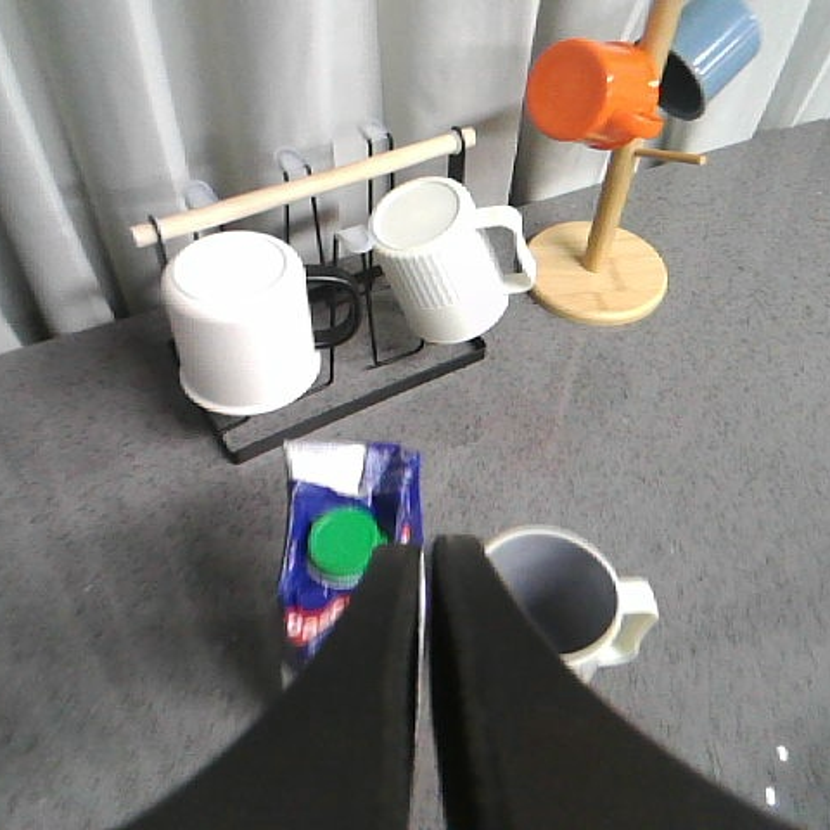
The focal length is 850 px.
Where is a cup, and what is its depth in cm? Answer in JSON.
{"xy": [450, 284], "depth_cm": 59.1}
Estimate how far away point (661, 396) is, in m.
0.695
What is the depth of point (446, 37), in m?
0.665
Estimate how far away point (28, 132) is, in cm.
58.6
